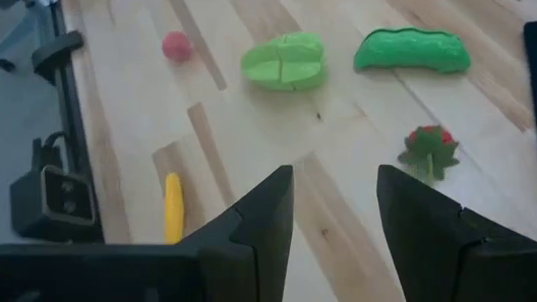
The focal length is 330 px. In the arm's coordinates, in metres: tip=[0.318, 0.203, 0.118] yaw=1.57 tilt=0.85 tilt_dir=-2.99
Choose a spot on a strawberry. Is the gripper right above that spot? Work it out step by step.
Strawberry: at (428, 149)
Spot straight below the gripper: (354, 237)
Error right in the image ≈ 0.054 m
Error up in the image ≈ 0.052 m
Image right, in the arm's axes = (cos(yaw), sin(yaw)) = (cos(1.57), sin(1.57)) = (0.001, 1.000)
Image up, in the arm's axes = (-sin(yaw), cos(yaw)) = (-1.000, 0.001)
Move = error right × image right + error up × image up = 0.054 × (0.001, 1.000) + 0.052 × (-1.000, 0.001) = (-0.052, 0.054) m
New position = tip + move = (0.318, 0.203) + (-0.052, 0.054) = (0.266, 0.257) m
Distance to move = √((-0.052)² + 0.054²) = 0.075 m
Lined up (within 0.02 m)? 0.075 ≥ 0.02, so no
